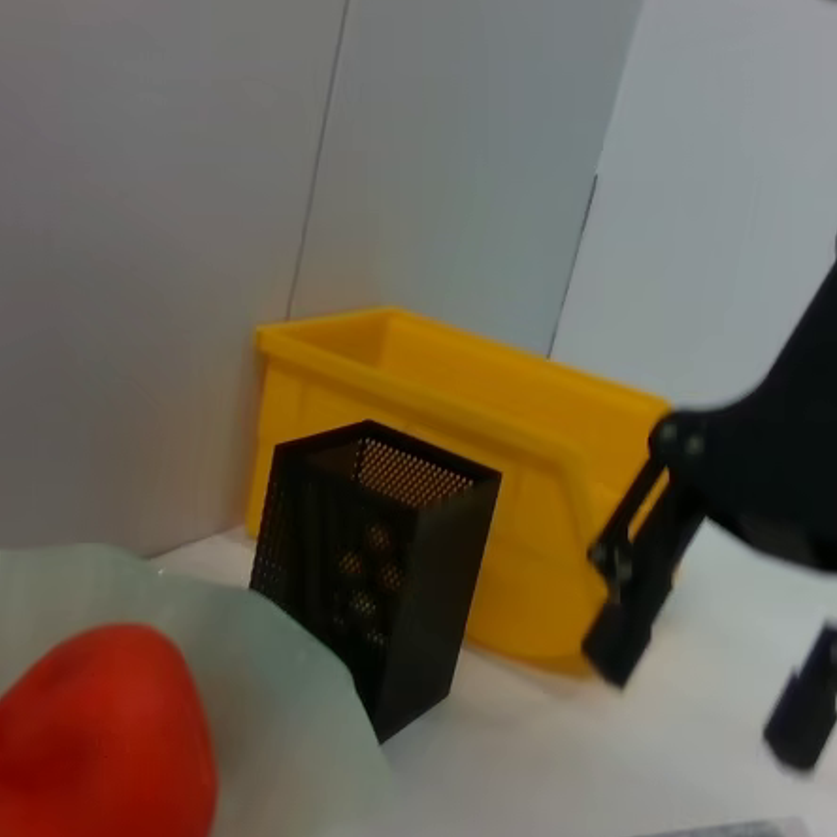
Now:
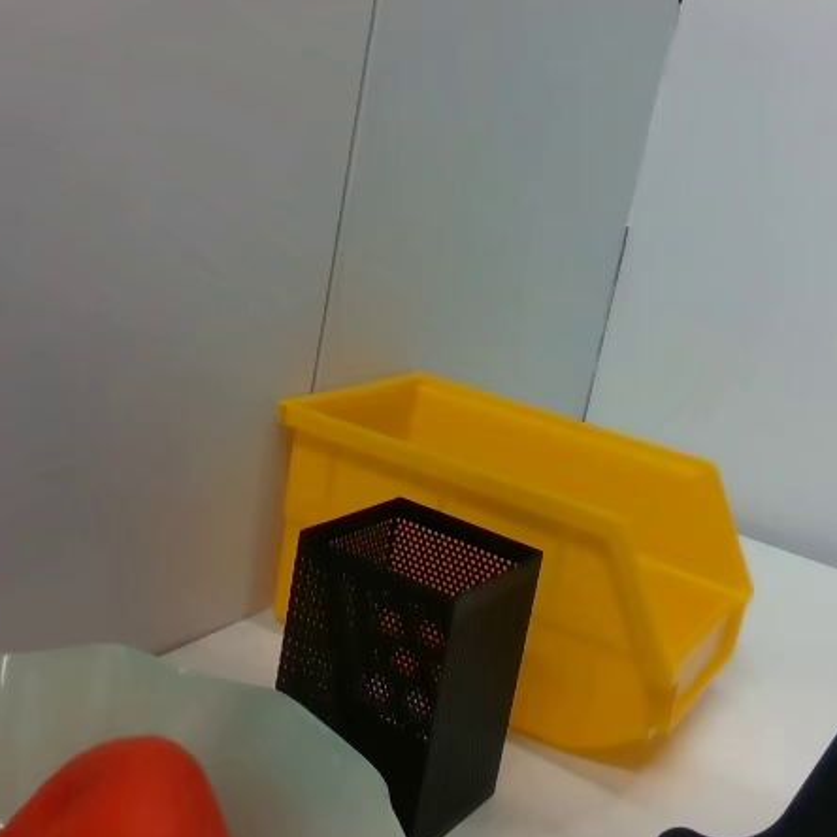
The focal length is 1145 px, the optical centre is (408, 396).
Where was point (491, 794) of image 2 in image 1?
[446, 694]
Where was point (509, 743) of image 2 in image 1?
[464, 650]
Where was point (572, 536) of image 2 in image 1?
[530, 461]
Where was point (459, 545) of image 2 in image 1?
[424, 466]
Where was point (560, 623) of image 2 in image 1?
[516, 541]
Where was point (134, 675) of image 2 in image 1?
[117, 574]
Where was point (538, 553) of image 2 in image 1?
[498, 474]
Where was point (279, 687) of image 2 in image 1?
[253, 587]
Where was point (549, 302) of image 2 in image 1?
[518, 242]
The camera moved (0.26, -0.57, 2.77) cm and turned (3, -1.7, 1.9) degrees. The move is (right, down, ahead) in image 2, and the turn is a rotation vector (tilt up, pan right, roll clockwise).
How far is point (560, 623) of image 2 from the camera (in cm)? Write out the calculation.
Match in image 1: (516, 541)
Lens distortion: small
Without the rotation = (516, 541) rotated by (-3, 1.7, -1.9) degrees = (557, 599)
Parallax in y = 599 - 623 = -24 px
Pixels from centre = 599 - 396 = 203 px
Depth = (focal length * move down - pixels from centre * move ahead) / parallax = (1145 * (-0.57) - 203 * 2.77) / (-24) = (-652.65 - 562.31) / (-24) = -1214.96 / (-24) = 50.6 cm
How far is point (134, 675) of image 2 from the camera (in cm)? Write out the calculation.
Match in image 1: (117, 574)
Lens distortion: small
Without the rotation = (117, 574) rotated by (-3, 1.7, -1.9) degrees = (157, 644)
Parallax in y = 644 - 675 = -31 px
Pixels from centre = 644 - 396 = 248 px
Depth = (focal length * move down - pixels from centre * move ahead) / parallax = (1145 * (-0.57) - 248 * 2.77) / (-31) = (-652.65 - 686.96) / (-31) = -1339.61 / (-31) = 43.2 cm
